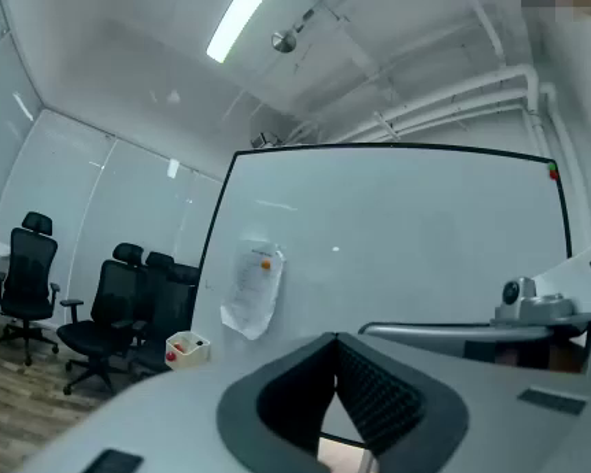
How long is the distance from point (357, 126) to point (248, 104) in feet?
6.119

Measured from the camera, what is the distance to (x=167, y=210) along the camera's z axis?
2426mm

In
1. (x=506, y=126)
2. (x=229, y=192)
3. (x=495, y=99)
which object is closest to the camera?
(x=229, y=192)

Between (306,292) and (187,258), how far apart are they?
242.9 cm

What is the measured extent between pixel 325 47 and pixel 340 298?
8.211ft

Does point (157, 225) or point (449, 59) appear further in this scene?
point (157, 225)

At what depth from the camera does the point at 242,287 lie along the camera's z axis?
2.155 feet

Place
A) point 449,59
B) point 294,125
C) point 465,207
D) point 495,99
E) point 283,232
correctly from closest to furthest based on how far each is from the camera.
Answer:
point 465,207, point 283,232, point 495,99, point 449,59, point 294,125

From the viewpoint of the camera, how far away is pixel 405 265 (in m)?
0.461

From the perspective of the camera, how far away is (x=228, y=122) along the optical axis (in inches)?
110.03

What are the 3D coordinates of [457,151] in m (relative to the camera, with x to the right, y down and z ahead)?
(0.465, -0.253, 0.464)

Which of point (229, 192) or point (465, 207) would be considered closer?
point (465, 207)

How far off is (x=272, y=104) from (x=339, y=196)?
2.901 m

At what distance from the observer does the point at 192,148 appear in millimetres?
2566

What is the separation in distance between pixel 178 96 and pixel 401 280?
3314 mm

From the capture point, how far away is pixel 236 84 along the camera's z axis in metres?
2.539

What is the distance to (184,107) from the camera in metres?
2.430

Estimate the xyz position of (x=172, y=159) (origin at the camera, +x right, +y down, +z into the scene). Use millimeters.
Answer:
(-1593, -953, 2425)

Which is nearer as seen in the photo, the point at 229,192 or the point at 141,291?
the point at 229,192

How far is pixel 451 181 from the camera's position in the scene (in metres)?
0.454

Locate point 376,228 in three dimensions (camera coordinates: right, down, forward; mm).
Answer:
(213, -21, 517)

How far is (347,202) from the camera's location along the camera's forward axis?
57.2cm

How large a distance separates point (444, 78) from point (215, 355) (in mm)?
2895
